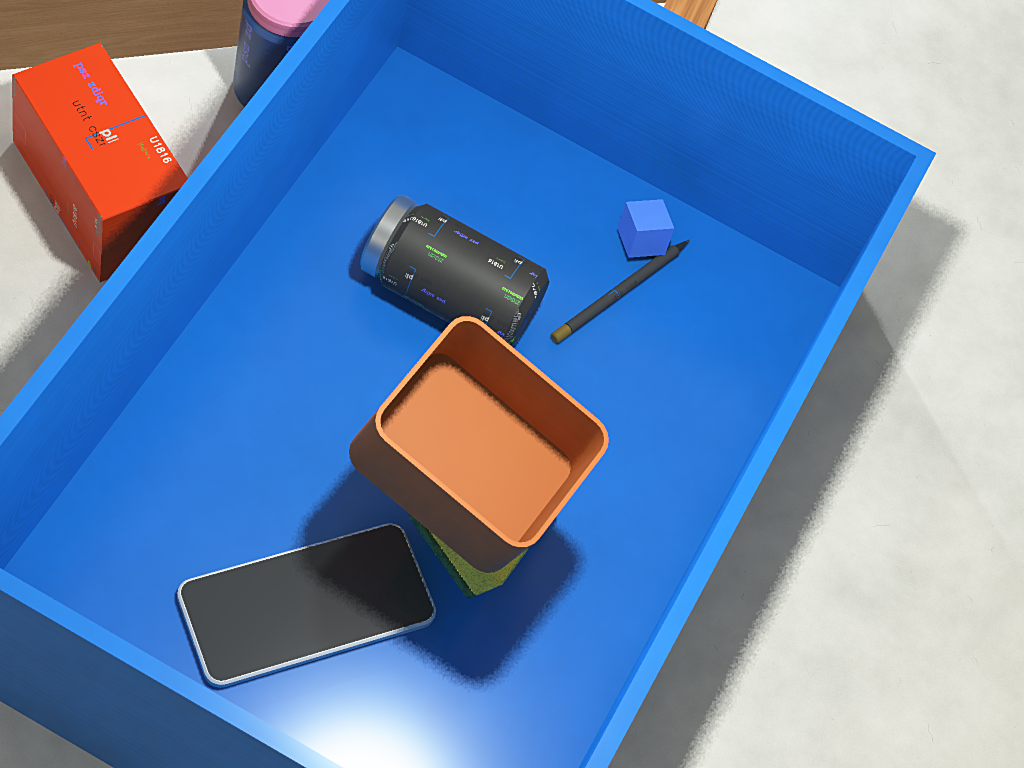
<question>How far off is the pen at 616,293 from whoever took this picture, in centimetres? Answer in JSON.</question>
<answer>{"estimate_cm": 158}</answer>
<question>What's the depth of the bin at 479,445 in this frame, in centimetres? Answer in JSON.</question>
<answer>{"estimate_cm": 139}</answer>
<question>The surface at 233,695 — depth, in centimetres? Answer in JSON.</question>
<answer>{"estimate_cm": 138}</answer>
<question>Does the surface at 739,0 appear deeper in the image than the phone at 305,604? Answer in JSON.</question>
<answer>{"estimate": true}</answer>
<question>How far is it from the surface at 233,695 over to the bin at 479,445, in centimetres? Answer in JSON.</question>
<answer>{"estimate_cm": 22}</answer>
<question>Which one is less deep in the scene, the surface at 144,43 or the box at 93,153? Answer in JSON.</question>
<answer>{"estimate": "box at 93,153"}</answer>
